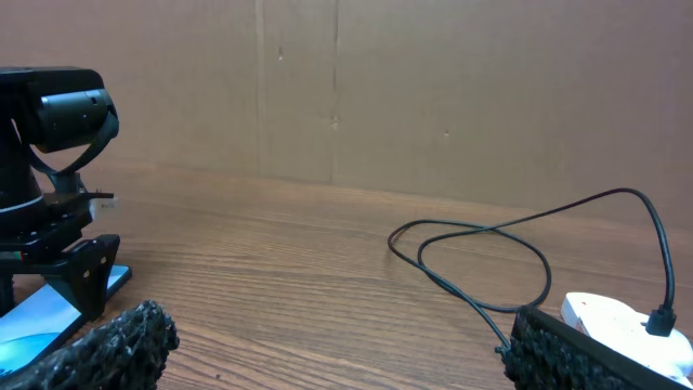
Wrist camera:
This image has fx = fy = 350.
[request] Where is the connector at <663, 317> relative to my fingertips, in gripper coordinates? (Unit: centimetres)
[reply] Right by 25.3 cm, down by 13.4 cm, forward by 14.1 cm
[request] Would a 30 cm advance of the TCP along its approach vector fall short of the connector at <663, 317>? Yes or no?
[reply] No
